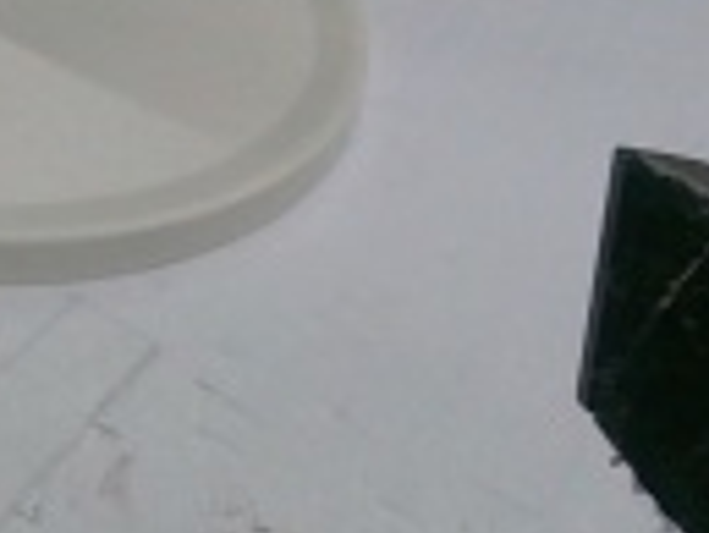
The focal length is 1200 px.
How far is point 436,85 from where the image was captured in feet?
1.059

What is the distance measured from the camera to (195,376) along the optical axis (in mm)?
225

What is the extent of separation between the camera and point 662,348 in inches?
4.03

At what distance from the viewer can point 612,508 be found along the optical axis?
0.231 m

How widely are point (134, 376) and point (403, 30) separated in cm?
15.6

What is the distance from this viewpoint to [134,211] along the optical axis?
0.238 meters

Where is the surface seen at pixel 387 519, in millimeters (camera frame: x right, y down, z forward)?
(4, 43, 215)

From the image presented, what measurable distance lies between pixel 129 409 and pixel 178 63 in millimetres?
100

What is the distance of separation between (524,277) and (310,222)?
4.6 cm

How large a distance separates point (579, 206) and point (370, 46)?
72mm

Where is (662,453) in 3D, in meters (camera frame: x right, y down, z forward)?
(0.023, 0.014, 0.103)

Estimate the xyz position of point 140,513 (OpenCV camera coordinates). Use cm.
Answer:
(-3.6, 4.1, 19.9)

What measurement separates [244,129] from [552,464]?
0.094 meters

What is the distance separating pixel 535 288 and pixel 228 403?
0.080 m

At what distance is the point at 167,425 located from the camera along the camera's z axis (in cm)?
21.4

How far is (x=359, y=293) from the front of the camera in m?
0.255

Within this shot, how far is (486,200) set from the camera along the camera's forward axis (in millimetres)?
291

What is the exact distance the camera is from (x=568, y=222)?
11.54 inches
